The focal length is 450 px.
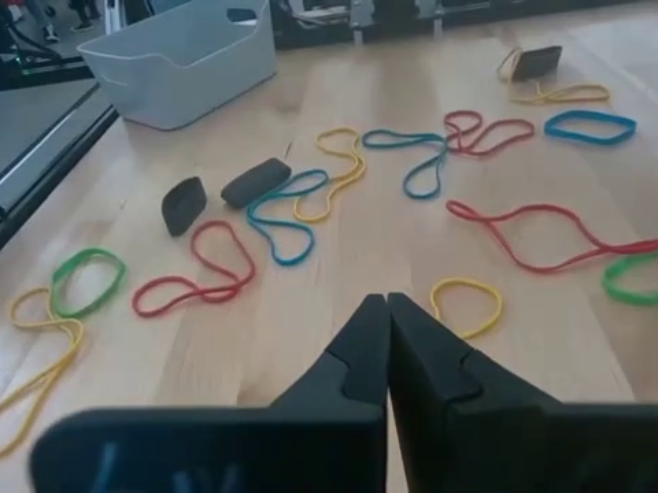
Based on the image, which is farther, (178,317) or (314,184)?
(314,184)

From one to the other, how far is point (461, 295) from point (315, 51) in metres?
0.477

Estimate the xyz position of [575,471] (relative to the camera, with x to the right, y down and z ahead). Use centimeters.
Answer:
(2.0, 1.8, 3.5)

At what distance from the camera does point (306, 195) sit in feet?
1.156

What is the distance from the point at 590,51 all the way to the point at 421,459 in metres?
0.540

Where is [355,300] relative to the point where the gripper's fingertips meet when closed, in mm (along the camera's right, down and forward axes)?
(1, 14, 154)

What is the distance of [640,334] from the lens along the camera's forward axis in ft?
0.704

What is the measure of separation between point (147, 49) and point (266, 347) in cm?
45.9

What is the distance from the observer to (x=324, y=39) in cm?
62.3

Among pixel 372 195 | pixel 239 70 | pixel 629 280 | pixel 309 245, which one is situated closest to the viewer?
pixel 629 280

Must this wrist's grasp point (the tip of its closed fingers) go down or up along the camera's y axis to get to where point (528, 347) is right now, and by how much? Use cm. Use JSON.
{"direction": "down", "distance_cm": 3.3}

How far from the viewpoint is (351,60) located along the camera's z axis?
1.835ft

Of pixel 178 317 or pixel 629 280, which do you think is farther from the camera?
pixel 178 317

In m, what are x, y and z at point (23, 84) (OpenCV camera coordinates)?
(-0.466, -0.249, 0.692)

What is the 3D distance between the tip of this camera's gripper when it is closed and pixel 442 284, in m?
0.161

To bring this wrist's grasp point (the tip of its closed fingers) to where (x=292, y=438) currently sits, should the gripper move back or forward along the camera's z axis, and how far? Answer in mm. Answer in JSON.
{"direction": "back", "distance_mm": 75}

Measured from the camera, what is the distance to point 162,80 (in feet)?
1.460

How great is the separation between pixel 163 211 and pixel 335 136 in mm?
172

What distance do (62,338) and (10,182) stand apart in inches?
9.96

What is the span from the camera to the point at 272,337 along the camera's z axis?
9.93 inches

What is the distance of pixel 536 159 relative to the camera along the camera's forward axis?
338 mm

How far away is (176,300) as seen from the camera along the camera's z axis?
0.938 ft

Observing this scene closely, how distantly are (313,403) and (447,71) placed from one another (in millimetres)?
501

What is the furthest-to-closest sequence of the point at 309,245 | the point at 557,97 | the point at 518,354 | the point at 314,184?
the point at 557,97 > the point at 314,184 > the point at 309,245 > the point at 518,354

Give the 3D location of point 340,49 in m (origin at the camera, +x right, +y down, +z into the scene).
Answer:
(0.016, -0.265, 0.598)

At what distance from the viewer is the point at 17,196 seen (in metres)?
0.421

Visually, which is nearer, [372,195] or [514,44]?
[372,195]
